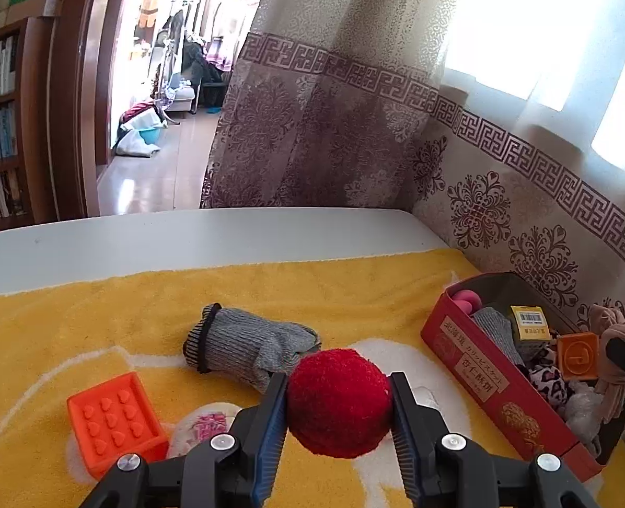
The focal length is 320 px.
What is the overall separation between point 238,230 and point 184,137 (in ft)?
9.663

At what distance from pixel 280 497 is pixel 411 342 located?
0.204 meters

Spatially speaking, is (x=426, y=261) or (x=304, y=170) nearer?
(x=426, y=261)

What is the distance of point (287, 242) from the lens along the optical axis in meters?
0.430

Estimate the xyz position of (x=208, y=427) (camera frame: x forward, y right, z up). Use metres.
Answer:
(0.143, -0.056, -0.087)

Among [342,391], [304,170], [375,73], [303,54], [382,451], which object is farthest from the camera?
[304,170]

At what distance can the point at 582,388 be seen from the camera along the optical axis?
20.4 centimetres

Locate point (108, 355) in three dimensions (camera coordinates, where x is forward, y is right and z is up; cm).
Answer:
(22.0, -17.3, -7.7)

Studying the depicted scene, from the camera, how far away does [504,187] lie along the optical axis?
1.401 feet

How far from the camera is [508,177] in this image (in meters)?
0.417

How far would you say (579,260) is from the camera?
304mm

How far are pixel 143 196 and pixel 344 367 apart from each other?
2106mm

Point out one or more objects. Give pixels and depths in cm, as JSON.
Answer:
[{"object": "red pompom", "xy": [338, 394], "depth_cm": 9.1}]

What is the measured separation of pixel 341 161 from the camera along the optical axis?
564 mm

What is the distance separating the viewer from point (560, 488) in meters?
0.041

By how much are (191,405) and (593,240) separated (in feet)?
1.521

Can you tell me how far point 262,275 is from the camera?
1.164 feet

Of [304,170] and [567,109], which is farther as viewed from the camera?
[304,170]
